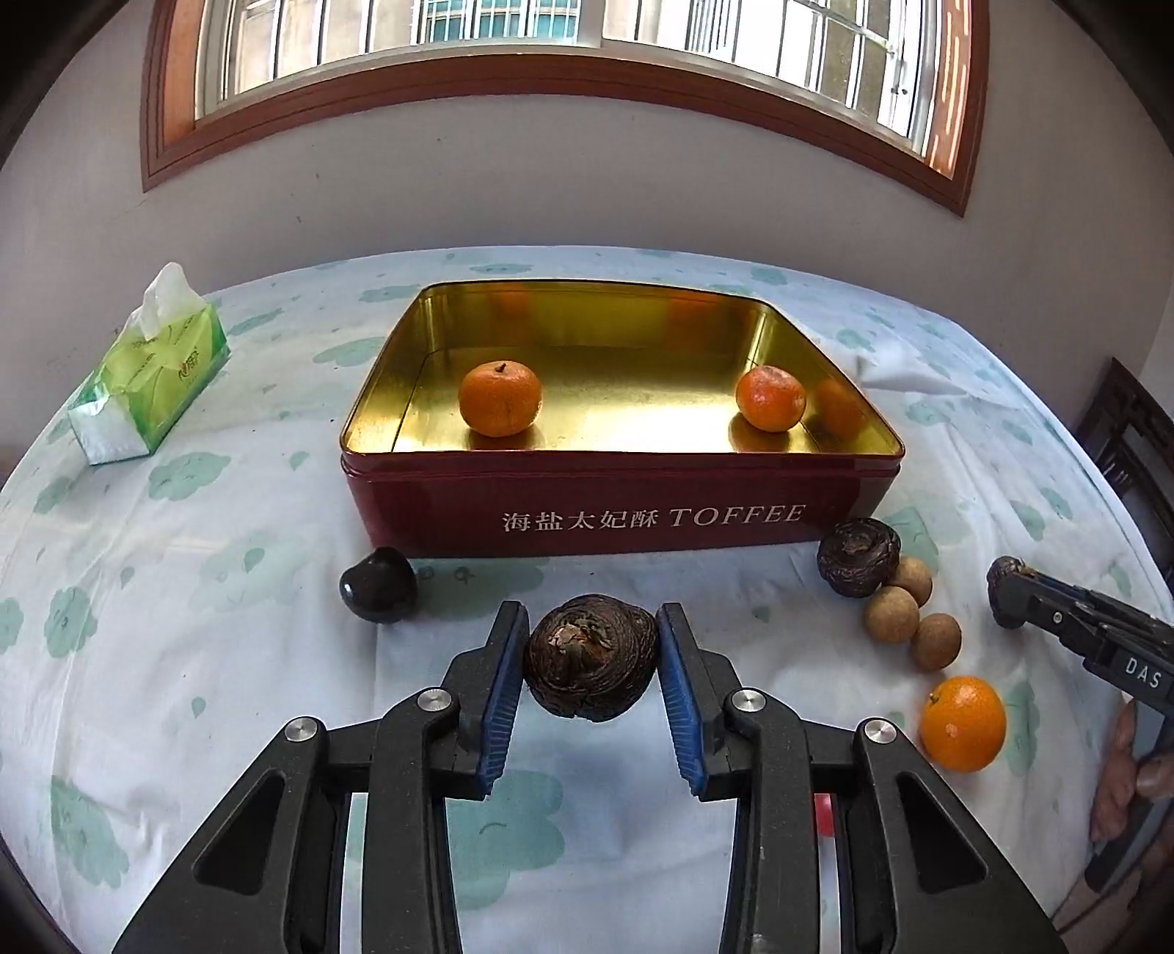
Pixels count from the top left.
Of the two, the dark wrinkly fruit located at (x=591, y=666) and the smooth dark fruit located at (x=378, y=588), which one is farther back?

smooth dark fruit

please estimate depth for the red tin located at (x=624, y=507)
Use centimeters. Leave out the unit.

16.0

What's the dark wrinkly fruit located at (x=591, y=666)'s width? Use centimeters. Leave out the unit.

3.2

